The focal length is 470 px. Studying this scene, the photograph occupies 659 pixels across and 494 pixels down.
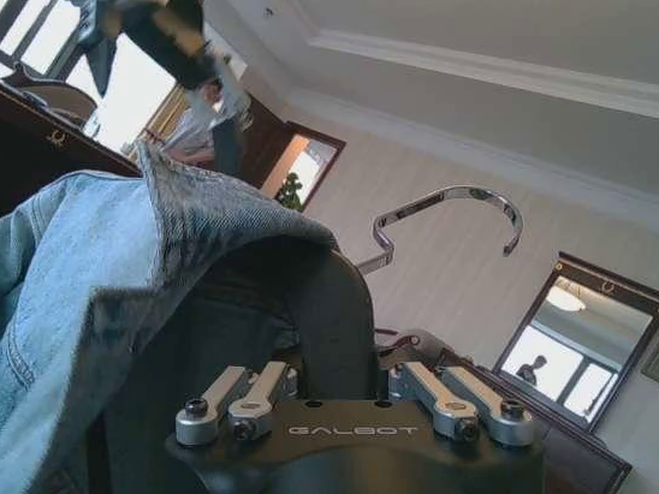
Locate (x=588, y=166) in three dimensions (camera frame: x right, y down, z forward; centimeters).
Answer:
(180.3, -56.2, 331.4)

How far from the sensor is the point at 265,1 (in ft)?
12.472

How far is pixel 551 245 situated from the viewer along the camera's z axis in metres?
3.463

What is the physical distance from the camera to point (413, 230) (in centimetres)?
408.7

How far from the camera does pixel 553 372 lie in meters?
3.144

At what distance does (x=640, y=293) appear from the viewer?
3.048 m

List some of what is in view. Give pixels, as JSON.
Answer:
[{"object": "jacket", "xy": [45, 272]}, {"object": "hook", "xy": [441, 195]}]

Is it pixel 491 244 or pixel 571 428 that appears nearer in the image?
pixel 571 428

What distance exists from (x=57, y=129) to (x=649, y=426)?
3833mm

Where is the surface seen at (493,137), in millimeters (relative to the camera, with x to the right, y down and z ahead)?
(1287, -861, 3733)

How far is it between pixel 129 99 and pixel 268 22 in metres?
1.554

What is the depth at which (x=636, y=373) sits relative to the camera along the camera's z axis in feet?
9.641

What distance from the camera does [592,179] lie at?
135.24 inches

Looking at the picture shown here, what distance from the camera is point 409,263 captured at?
3.987m

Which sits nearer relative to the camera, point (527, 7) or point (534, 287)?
point (527, 7)

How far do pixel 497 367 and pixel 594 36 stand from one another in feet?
6.962

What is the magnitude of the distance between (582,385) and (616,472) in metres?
0.676
